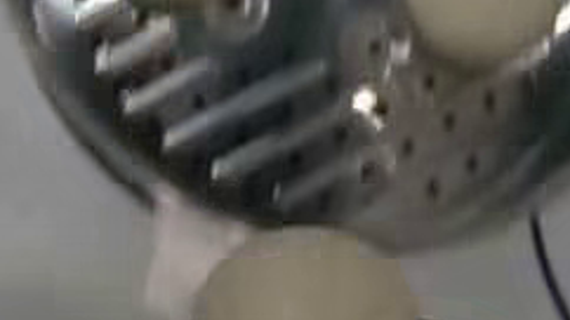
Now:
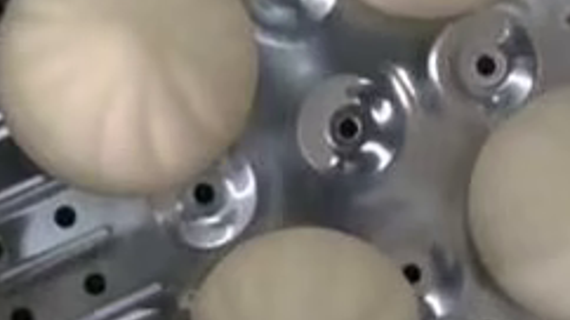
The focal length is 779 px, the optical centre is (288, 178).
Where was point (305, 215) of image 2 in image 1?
[300, 17]
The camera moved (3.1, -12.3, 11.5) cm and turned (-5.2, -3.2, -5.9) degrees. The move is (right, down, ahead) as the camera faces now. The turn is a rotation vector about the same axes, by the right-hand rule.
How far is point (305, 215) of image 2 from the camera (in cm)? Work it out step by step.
Same point in image 1: (300, 17)
Lens distortion: small
With the camera's turn undone = (300, 17) rotated by (5.2, 3.2, 5.9) degrees = (365, -54)
Parallax in y = -54 - 215 = -269 px
Pixels from centre = -54 - 178 = -232 px
Depth = (focal length * move down - pixels from centre * move ahead) / parallax = (779 * (-12.3) - (-232) * 11.5) / (-269) = (-9581.7 - (-2668)) / (-269) = -6913.7 / (-269) = 25.7 cm
